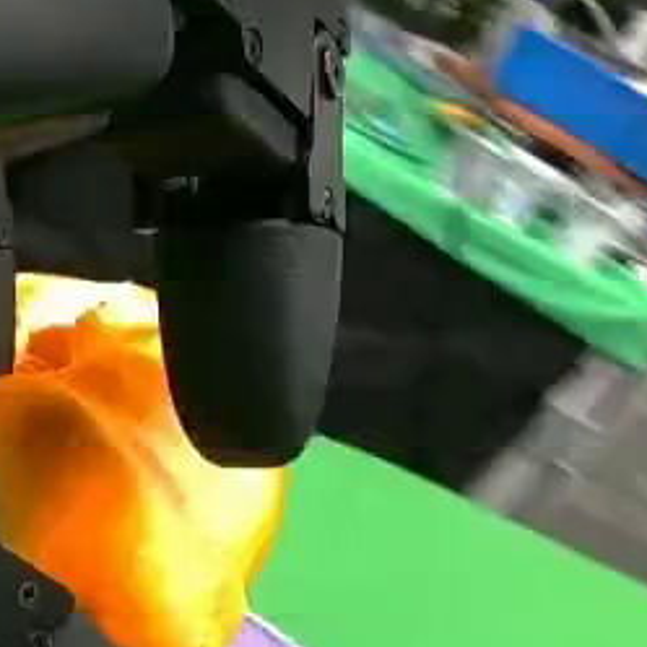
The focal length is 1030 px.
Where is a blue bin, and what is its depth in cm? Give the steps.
Pixel: (546, 76)
Edges: (583, 139), (621, 76)
Size in the image = sqrt((621 - 583)^2 + (139 - 76)^2) = 74 px
Actual size: about 7.1 cm
Depth = focal length * actual size / size in the image = 1030 * 7.1 / 74 = 98.8 cm
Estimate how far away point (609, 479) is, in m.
1.21
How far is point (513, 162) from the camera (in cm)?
101.8
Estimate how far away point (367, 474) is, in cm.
58.9
